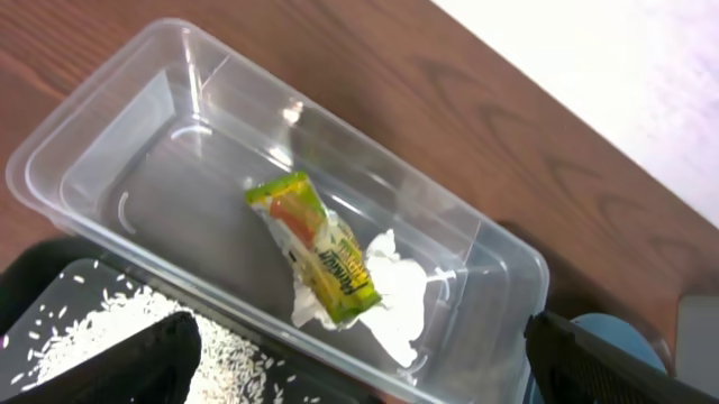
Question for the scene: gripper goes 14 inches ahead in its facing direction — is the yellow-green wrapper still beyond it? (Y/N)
N
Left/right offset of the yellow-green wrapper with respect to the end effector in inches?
1.4 inches to the left
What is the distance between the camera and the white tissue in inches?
11.8 inches
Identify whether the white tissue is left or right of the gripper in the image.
right
